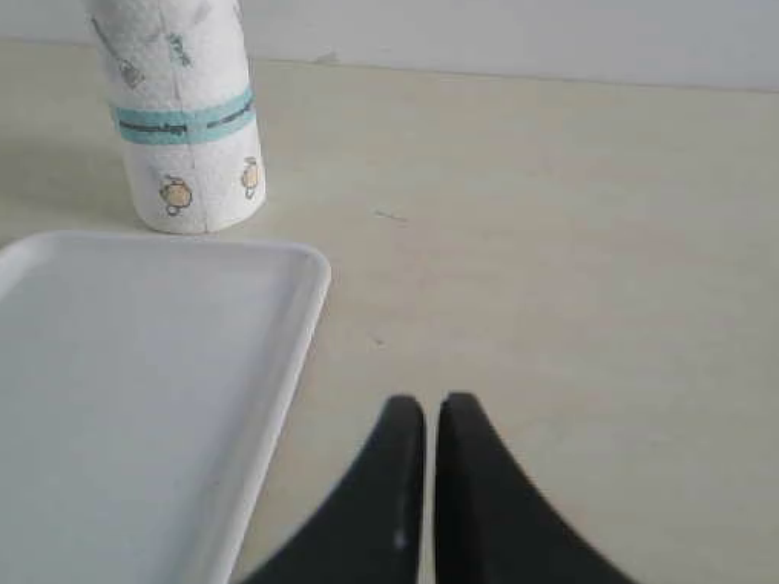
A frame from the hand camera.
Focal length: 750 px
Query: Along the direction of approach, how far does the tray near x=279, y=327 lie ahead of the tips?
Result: 25.7 cm.
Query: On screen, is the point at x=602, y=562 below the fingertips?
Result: Yes.
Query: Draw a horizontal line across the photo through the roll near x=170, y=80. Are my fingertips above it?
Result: No.
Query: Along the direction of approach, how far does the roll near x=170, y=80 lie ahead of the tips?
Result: 32.1 cm.
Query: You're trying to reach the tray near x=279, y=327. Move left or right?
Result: Left.
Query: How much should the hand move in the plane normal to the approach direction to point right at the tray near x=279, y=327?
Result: Left 7.9 cm / down 10.6 cm.
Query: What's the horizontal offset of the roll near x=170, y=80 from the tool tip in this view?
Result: Left 14.2 cm.
